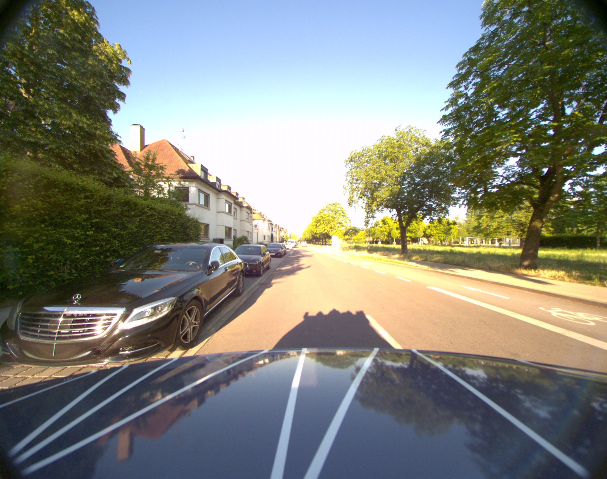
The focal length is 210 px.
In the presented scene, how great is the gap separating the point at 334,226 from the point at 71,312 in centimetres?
5571

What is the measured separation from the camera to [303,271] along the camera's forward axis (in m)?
11.9

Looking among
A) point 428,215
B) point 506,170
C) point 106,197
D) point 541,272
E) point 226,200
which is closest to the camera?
point 106,197

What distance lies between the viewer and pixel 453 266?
11553 millimetres

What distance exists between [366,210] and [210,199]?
15300 mm

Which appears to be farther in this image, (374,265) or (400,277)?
(374,265)

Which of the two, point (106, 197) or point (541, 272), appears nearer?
point (106, 197)

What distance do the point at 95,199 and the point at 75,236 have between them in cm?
111

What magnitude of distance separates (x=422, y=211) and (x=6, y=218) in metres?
21.1

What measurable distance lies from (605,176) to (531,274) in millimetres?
4802

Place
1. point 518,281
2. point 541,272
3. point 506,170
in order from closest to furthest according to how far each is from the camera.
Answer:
point 518,281, point 541,272, point 506,170

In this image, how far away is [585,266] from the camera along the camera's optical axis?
10858 millimetres

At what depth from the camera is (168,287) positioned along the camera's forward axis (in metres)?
3.34

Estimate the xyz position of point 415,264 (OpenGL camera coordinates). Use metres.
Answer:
(6.68, -1.38, -12.85)

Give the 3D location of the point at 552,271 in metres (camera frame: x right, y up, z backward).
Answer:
(9.97, -1.19, -8.59)

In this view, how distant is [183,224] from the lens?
419 inches

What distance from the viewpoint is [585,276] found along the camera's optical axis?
737 centimetres

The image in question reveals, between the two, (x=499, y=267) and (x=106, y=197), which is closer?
(x=106, y=197)

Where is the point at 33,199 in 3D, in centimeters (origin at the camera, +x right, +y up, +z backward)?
(-580, 90, -455)

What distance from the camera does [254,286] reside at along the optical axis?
8140 mm

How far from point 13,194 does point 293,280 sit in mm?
7754

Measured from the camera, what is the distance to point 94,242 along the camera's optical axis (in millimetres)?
5964

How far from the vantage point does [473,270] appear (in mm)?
10130
